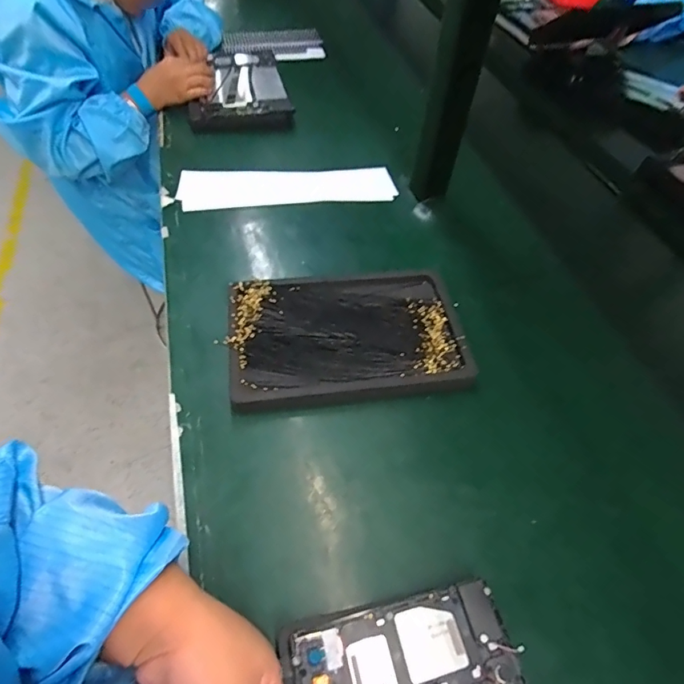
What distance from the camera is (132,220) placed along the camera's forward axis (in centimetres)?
91.7

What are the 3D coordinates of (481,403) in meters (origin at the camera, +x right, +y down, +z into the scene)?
(0.140, 0.063, 0.447)

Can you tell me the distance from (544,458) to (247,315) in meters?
0.326

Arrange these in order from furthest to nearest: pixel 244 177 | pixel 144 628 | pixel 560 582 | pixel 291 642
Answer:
pixel 244 177 > pixel 560 582 > pixel 291 642 > pixel 144 628

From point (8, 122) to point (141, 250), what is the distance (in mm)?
364

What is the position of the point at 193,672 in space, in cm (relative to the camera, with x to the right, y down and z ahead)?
(-8.5, 19.0, 25.4)

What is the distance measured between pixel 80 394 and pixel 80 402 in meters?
0.030

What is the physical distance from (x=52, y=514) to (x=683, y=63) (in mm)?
1518

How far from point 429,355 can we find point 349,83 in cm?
82.5

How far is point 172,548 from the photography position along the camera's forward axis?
285mm

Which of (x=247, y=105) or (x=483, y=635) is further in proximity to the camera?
(x=247, y=105)

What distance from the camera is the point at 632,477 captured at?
1.333ft

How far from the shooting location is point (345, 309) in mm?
492

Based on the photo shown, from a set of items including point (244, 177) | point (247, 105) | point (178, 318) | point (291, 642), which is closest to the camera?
point (291, 642)

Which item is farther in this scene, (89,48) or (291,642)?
(89,48)

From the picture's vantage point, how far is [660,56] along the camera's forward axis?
1.078 metres

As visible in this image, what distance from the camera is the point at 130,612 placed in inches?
10.17

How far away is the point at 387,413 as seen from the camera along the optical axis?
43.3 centimetres

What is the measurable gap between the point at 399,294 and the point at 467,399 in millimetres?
145

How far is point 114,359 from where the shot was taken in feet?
4.485

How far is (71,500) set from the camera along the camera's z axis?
0.923 ft

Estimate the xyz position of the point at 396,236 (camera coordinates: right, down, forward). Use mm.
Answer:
(74, -143, 597)

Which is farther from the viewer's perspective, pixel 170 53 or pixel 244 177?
pixel 170 53
